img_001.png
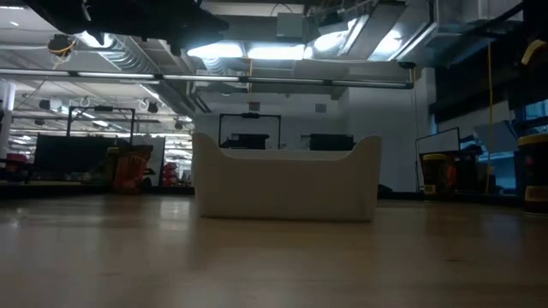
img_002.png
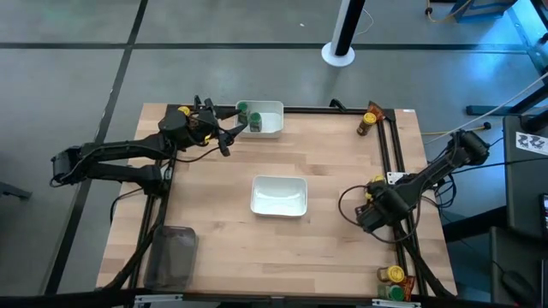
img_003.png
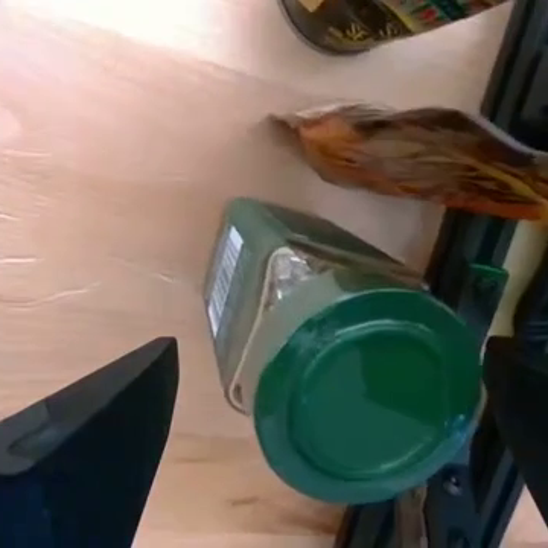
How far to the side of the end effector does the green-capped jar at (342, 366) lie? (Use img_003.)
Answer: left: 0.1 in
